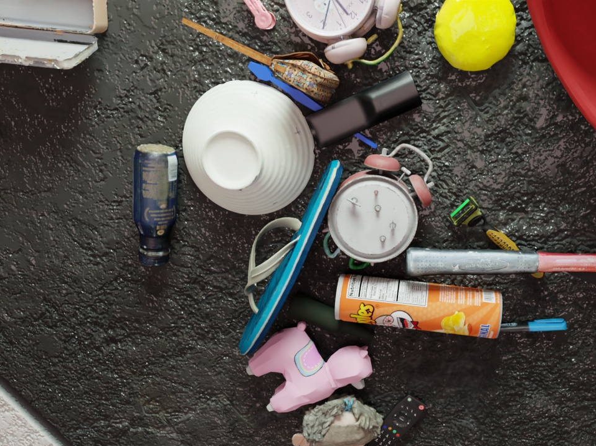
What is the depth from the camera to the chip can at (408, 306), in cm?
75.4
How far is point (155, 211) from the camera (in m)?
0.729
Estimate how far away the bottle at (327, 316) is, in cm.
79.3
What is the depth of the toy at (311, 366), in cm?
79.8
